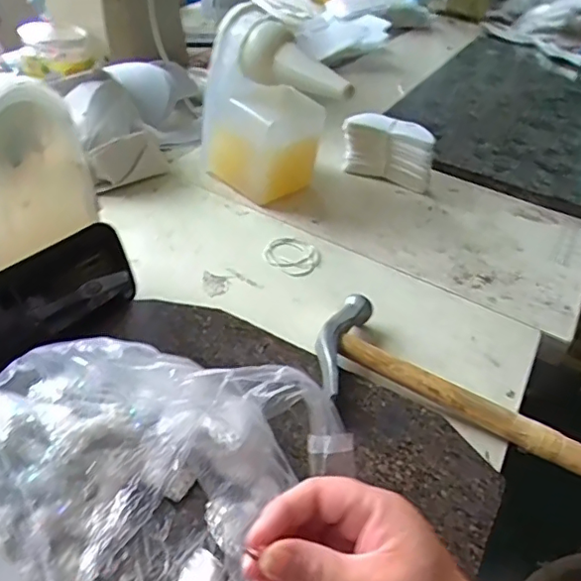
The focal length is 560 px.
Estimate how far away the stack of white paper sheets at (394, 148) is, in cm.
78.5
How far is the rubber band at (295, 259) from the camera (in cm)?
61.7
